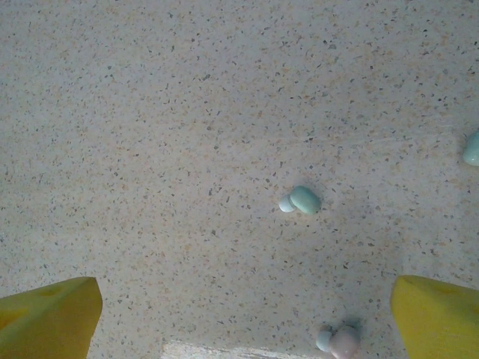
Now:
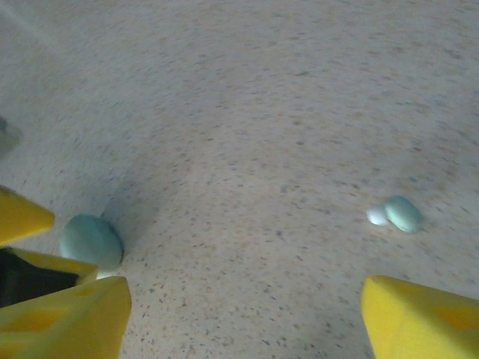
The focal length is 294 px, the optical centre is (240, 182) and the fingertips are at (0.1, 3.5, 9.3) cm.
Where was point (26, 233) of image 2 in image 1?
out of view
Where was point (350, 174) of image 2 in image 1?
[262, 170]
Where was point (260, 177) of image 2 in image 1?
[189, 185]
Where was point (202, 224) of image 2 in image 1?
[148, 236]
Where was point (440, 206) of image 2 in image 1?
[333, 186]
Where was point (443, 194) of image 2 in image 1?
[334, 176]
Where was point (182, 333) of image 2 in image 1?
[153, 330]
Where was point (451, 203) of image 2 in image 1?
[341, 182]
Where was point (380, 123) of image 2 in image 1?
[279, 118]
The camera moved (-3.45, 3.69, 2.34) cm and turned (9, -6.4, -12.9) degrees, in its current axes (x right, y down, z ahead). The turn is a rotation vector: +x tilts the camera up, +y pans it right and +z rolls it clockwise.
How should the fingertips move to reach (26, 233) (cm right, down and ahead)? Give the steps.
Same point in image 1: out of view, so can't triangulate
Depth ≈ 24.1 cm
Right of the camera ≈ -17.8 cm
Down from the camera ≈ 4.3 cm
Offset = (right, down, depth) − fingertips = (-17.8, 4.3, 24.1) − (0.1, 3.5, 9.3) = (-17.9, 0.8, 14.8) cm
Between the fingers? no
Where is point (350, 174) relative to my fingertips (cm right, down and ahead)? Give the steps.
Same point in image 1: (262, 170)
Lens distortion: small
With the camera's turn undone = (262, 170) rotated by (-9, 6.4, 12.9) degrees = (292, 225)
Parallax in x = 292 − 350 = -58 px
Pixels from centre = 292 − 240 = 52 px
Depth = (focal length × move right − pixels from centre × move ahead) ÷ parallax = (294 × (-3.45) − 52 × 2.34) ÷ (-58) = (-1014.3 − 121.68) ÷ (-58) = -1135.98 ÷ (-58) = 19.6 cm
Right of the camera = (x − centre x) × depth ÷ focal length = (350 − 240) × 19.6 ÷ 294 = 7.3 cm
Down from the camera = (y − centre y) × depth ÷ focal length = (174 − 182) × 19.6 ÷ 294 = -0.5 cm
Offset = (right, down, depth) − fingertips = (7.3, -0.5, 19.6) − (0.1, 3.5, 9.3) = (7.2, -4.0, 10.3) cm
Between the fingers? no
